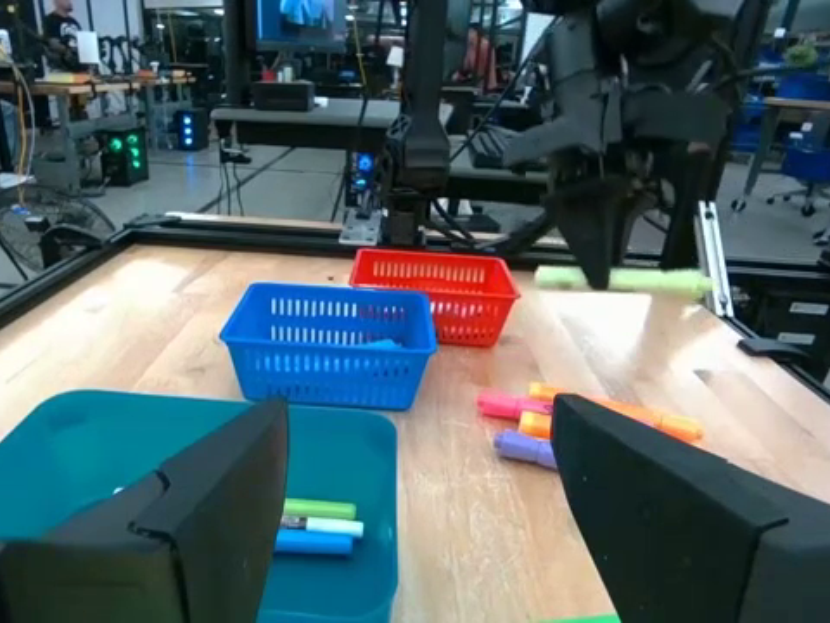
<question>the move, not forward, that aims the claw at the blue marker seen at column 296, row 542?
(A) right: 4.6 cm, down: 15.3 cm
(B) left: 4.6 cm, up: 15.3 cm
(C) left: 4.6 cm, down: 15.3 cm
(D) right: 4.6 cm, up: 15.3 cm</question>
<answer>C</answer>
<question>What translation, sideways and vertical only, points the jaws at the teal bin seen at column 95, row 438?
(A) left: 16.2 cm, down: 11.6 cm
(B) left: 16.2 cm, up: 11.6 cm
(C) right: 16.2 cm, up: 11.6 cm
(D) right: 16.2 cm, down: 11.6 cm</question>
<answer>A</answer>
<question>In gripper-forward terms, how far away is the teal bin seen at column 95, row 438 from the tips?
(A) 17.5 cm
(B) 31.4 cm
(C) 9.7 cm</question>
<answer>A</answer>
